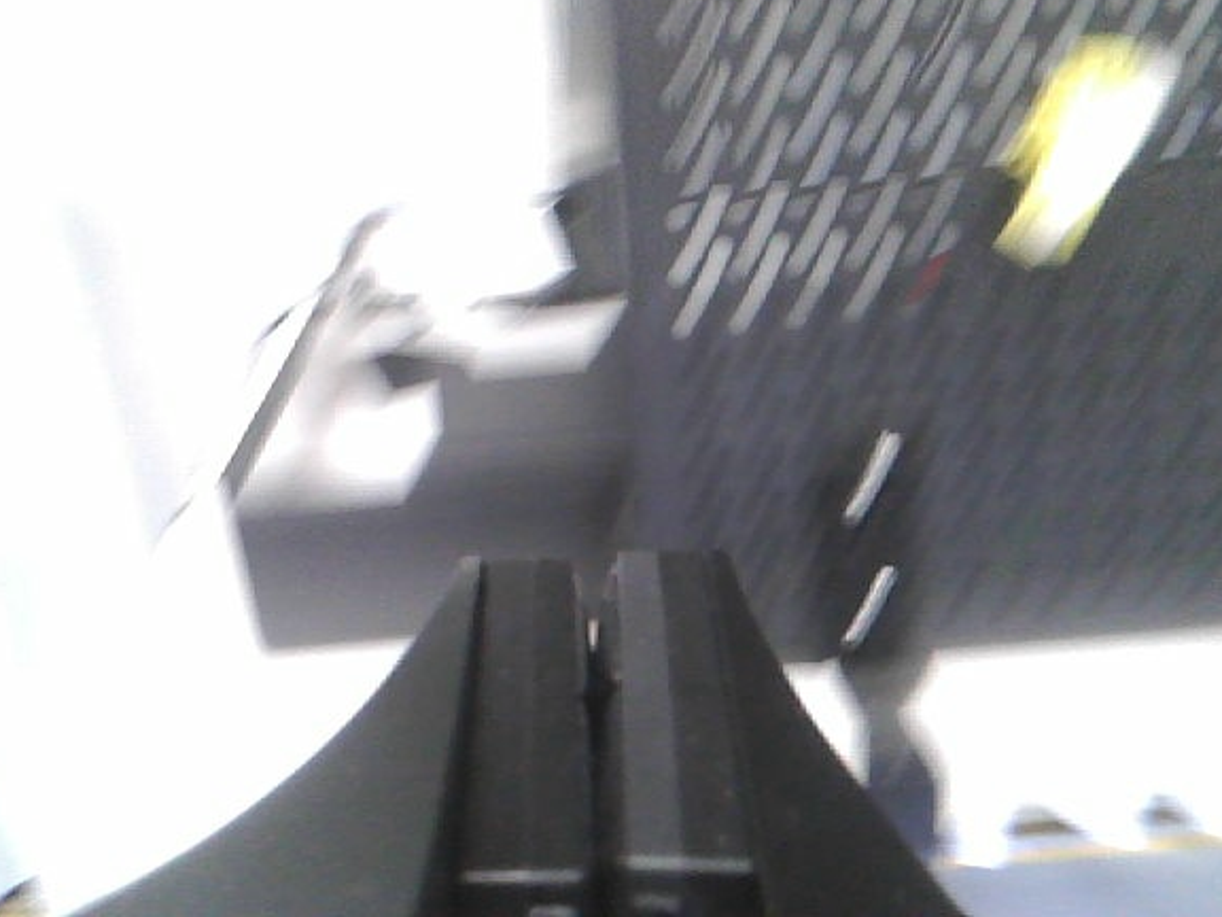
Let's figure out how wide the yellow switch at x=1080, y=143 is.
About 3.1 centimetres
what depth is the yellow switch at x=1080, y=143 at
About 27.9 centimetres
